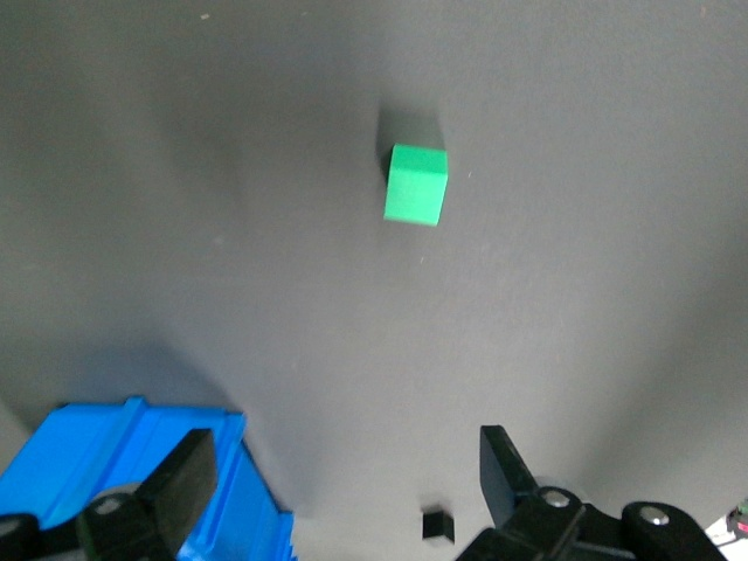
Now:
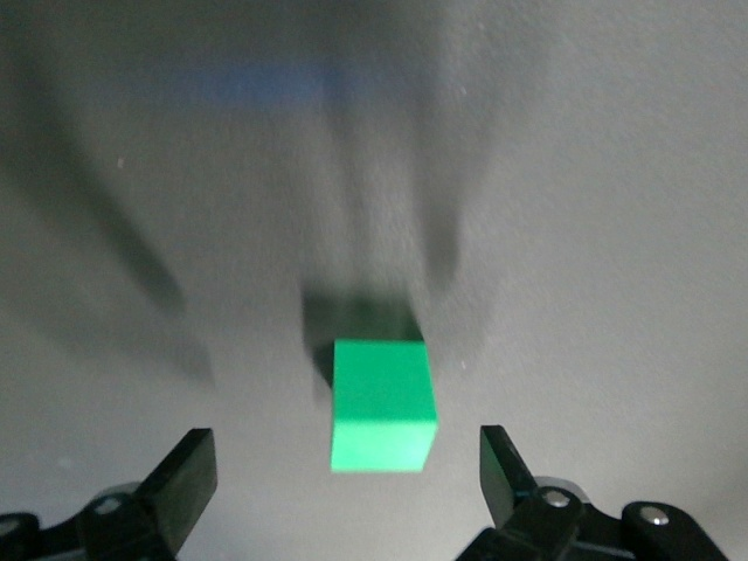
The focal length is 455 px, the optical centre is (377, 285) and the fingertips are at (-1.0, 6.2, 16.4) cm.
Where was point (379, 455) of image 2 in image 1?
[412, 207]
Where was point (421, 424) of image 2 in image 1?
[437, 175]
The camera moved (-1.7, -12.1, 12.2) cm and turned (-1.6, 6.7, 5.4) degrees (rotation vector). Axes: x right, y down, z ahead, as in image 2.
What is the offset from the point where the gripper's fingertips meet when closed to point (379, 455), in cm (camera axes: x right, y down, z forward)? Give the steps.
In image 1: (412, 207)
Lens distortion: small
Corrected for the turn = (412, 207) rotated by (1.6, -6.7, -5.4) degrees = (351, 194)
Parallax in y = 194 - 455 = -261 px
Pixels from centre = 194 - 285 = -91 px
Depth = (focal length * move down - pixels from centre * move ahead) / parallax = (455 * (-12.1) - (-91) * 12.2) / (-261) = (-5505.5 - (-1110.2)) / (-261) = -4395.3 / (-261) = 16.8 cm
Right of the camera = (x - centre x) * depth / focal length = (379 - 377) * 16.8 / 455 = 0.1 cm
Down from the camera = (y - centre y) * depth / focal length = (455 - 285) * 16.8 / 455 = 6.3 cm
From the fingertips = (right, down, depth) - fingertips = (0.1, 6.3, 16.8) - (-1.0, 6.2, 16.4) = (1.1, 0.1, 0.4) cm
If I closed now, would that point be between the fingertips? yes
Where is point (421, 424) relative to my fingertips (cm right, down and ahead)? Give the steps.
In image 1: (437, 175)
Lens distortion: small
Corrected for the turn = (437, 175) rotated by (1.6, -6.7, -5.4) degrees = (373, 160)
Parallax in y = 160 - 424 = -264 px
Pixels from centre = 160 - 285 = -125 px
Depth = (focal length * move down - pixels from centre * move ahead) / parallax = (455 * (-12.1) - (-125) * 12.2) / (-264) = (-5505.5 - (-1525)) / (-264) = -3980.5 / (-264) = 15.1 cm
Right of the camera = (x - centre x) * depth / focal length = (421 - 377) * 15.1 / 455 = 1.5 cm
Down from the camera = (y - centre y) * depth / focal length = (424 - 285) * 15.1 / 455 = 4.6 cm
From the fingertips = (right, down, depth) - fingertips = (1.5, 4.6, 15.1) - (-1.0, 6.2, 16.4) = (2.5, -1.6, -1.3) cm
If I closed now, would that point be between the fingertips? maybe
